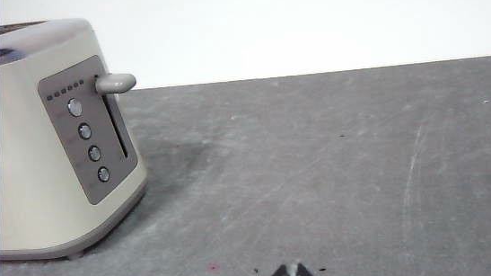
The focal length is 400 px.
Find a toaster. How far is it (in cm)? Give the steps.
Location: (51, 134)
Opposite edges: (72, 19), (72, 256)
Span in pixels = 256 - 19 = 237 px
Actual span: about 20.3 cm
Depth = focal length * actual span / span in pixels = 400 * 20.3 / 237 = 34.3 cm
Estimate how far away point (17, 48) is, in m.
0.288
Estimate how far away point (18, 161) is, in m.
0.303
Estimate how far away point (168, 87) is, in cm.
80.8
